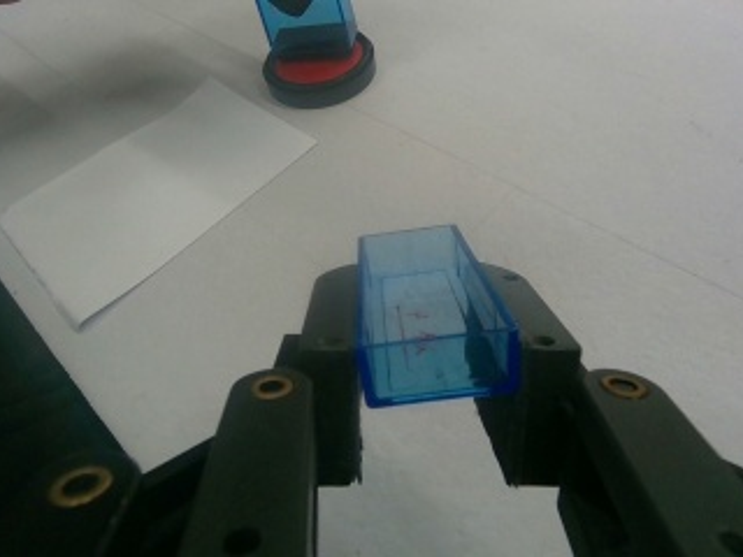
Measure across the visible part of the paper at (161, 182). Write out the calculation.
Actual span ≈ 15.0 cm
Opposite edges: (35, 274), (261, 111)
Apparent span = √((261 - 35)² + (274 - 111)²) = 279 px
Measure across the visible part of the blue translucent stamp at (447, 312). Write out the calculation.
Actual span ≈ 2.4 cm
Opposite edges: (360, 321), (505, 307)
Apparent span = √((505 - 360)² + (321 - 307)²) = 146 px
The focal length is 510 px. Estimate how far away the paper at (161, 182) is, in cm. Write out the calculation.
Depth = focal length × actual span / apparent span = 510 × 15.0 / 279 = 27.4 cm
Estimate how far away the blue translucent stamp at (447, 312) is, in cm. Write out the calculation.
Depth = focal length × actual span / apparent span = 510 × 2.4 / 146 = 8.4 cm
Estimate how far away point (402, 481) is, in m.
0.172
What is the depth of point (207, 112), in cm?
30.8
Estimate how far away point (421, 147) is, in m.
0.265
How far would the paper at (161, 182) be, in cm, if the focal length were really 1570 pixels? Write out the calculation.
Depth = focal length × actual span / apparent span = 1570 × 15.0 / 279 = 84.4 cm
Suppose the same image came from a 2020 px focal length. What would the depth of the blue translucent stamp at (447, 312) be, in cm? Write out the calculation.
Depth = focal length × actual span / apparent span = 2020 × 2.4 / 146 = 33.2 cm
